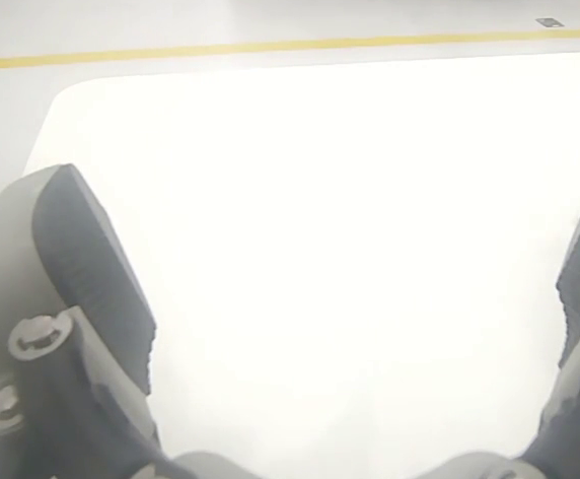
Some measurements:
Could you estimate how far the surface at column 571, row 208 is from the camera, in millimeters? Roughly 427 millimeters from the viewpoint.
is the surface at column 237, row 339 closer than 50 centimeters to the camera yes
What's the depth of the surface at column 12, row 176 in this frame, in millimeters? Roughly 1514 millimeters.
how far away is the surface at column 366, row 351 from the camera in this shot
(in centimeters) 33.1 centimeters from the camera.
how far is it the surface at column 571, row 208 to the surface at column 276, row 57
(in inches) About 74.7 inches, straight-line.
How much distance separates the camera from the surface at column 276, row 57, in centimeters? Looks like 212.1 centimeters.
